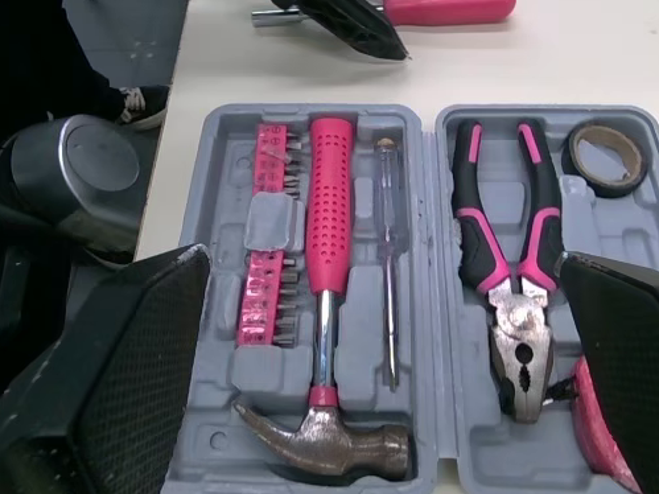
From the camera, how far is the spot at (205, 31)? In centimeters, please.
34.3 cm
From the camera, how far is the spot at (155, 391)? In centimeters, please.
7.4 cm
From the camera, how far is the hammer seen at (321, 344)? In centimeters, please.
22.5 cm
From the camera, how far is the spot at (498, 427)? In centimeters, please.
20.9 cm
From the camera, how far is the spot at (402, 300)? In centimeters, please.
23.1 cm
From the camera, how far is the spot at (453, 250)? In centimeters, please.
23.8 cm
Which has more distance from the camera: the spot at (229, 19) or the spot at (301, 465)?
The spot at (229, 19)
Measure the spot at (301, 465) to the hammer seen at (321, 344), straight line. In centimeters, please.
4.9 cm
